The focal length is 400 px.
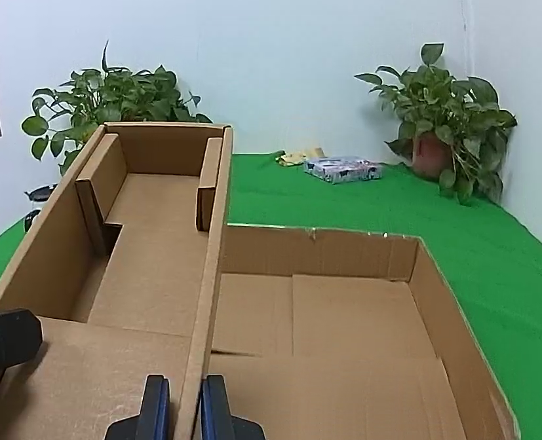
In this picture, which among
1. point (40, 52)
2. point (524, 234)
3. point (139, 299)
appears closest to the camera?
point (139, 299)

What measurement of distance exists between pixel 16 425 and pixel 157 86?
1.221m

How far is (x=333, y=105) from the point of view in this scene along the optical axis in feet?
4.394

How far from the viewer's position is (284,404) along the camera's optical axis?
14.94 inches

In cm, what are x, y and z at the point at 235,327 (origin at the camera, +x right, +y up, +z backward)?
(-4.3, -13.4, -49.3)

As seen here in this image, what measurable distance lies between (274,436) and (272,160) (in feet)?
3.421

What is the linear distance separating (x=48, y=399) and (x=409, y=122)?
1207 mm

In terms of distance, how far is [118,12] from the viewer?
1207 millimetres

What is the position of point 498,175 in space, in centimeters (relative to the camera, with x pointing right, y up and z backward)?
(66.8, 15.0, -104.6)

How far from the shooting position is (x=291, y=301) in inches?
21.65

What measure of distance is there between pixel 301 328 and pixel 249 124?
993mm

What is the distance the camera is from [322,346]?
46.3cm

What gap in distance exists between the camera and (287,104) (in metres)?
1.341

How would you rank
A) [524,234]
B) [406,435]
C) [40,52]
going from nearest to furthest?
[406,435] < [524,234] < [40,52]

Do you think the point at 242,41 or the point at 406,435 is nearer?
the point at 406,435

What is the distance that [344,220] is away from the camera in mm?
860

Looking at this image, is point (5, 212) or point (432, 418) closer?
point (432, 418)

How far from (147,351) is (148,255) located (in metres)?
0.076

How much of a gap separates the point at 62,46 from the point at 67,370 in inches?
57.42

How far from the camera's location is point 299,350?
0.456m

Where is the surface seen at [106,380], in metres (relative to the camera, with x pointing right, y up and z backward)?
(-0.059, -0.058, -0.129)

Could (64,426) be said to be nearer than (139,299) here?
Yes

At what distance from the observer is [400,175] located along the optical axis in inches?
48.01
